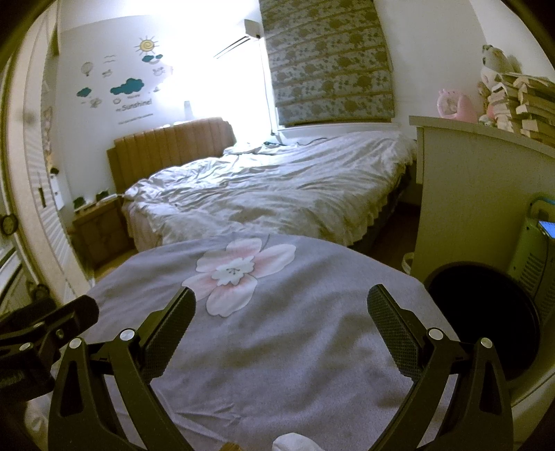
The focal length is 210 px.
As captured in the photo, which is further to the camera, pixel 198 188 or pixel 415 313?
pixel 198 188

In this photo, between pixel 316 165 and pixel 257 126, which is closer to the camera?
pixel 316 165

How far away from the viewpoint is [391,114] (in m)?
1.31

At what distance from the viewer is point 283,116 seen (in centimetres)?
198.8

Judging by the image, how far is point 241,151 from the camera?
229.3cm

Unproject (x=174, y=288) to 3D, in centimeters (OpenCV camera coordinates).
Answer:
(-15.0, 8.1, 27.6)

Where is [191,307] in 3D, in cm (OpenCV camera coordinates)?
(-4.6, 4.0, 10.2)

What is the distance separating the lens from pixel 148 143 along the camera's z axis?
1.80 metres

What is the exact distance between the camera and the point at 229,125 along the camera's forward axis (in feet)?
8.14

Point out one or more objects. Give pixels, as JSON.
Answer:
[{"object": "dark round bin", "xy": [486, 312]}, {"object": "white crumpled scrap", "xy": [295, 442]}]

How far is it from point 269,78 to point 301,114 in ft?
1.95

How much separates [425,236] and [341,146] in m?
1.11

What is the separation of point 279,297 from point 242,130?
8.703 feet

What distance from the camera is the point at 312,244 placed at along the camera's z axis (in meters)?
0.32

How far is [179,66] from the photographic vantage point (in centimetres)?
183.7

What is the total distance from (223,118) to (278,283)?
9.128 ft

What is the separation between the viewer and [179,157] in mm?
2099

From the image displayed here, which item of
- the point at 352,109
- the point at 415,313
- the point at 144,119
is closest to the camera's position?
the point at 415,313
